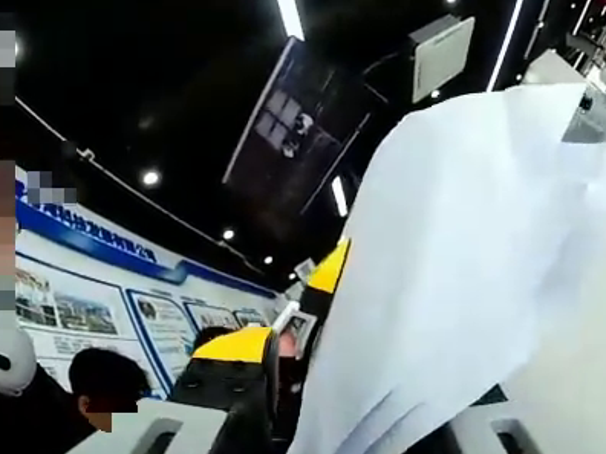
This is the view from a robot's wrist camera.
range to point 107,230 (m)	2.24
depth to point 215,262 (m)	4.13
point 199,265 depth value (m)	3.67
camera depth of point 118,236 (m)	2.35
